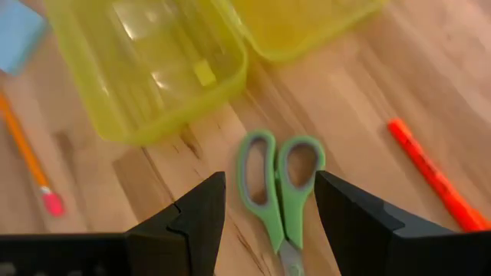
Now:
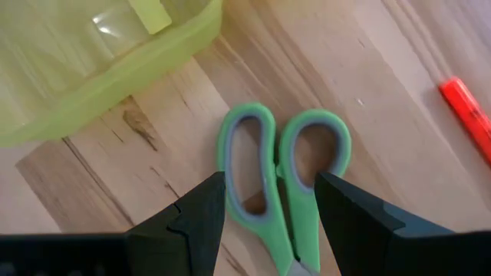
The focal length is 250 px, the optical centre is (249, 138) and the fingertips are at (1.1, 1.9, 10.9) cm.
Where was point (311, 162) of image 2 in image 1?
[300, 172]
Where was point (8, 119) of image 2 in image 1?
[118, 131]
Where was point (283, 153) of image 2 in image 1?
[279, 162]
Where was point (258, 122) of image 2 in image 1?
[265, 142]
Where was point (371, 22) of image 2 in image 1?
[341, 82]
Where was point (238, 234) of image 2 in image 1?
[246, 217]
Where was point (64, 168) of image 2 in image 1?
[139, 167]
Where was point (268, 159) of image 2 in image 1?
[269, 166]
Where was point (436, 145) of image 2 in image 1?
[386, 162]
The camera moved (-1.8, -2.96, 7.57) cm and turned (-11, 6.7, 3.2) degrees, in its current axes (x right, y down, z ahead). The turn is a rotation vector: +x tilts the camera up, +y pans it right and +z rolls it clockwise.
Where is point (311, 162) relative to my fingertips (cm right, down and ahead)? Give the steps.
Same point in image 1: (300, 172)
Lens distortion: small
With the camera's turn undone = (300, 172) rotated by (11, -6.7, -3.2) degrees = (270, 122)
Shift in x = 270 - 311 = -41 px
Pixels from centre = 270 - 249 = 21 px
Depth = (focal length * move right - pixels from centre * move ahead) / shift = (250 * (-1.8) - 21 * 7.57) / (-41) = (-450 - 158.97) / (-41) = -608.97 / (-41) = 14.9 cm
Right of the camera = (x - centre x) * depth / focal length = (311 - 249) * 14.9 / 250 = 3.7 cm
Down from the camera = (y - centre y) * depth / focal length = (162 - 138) * 14.9 / 250 = 1.4 cm
From the fingertips = (right, down, depth) - fingertips = (3.7, 1.4, 14.9) - (1.1, 1.9, 10.9) = (2.6, -0.5, 4.0) cm
Would the fingertips close on that exact spot? no
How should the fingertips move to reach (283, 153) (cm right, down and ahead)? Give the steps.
Same point in image 1: (279, 162)
Lens distortion: small
With the camera's turn undone = (279, 162) rotated by (11, -6.7, -3.2) degrees = (249, 113)
Shift in y = 113 - 153 = -40 px
Pixels from centre = 113 - 138 = -25 px
Depth = (focal length * move down - pixels from centre * move ahead) / shift = (250 * (-2.96) - (-25) * 7.57) / (-40) = (-740 - (-189.25)) / (-40) = -550.75 / (-40) = 13.8 cm
Right of the camera = (x - centre x) * depth / focal length = (283 - 249) * 13.8 / 250 = 1.9 cm
Down from the camera = (y - centre y) * depth / focal length = (153 - 138) * 13.8 / 250 = 0.8 cm
From the fingertips = (right, down, depth) - fingertips = (1.9, 0.8, 13.8) - (1.1, 1.9, 10.9) = (0.8, -1.1, 2.9) cm
Would the fingertips close on that exact spot? no
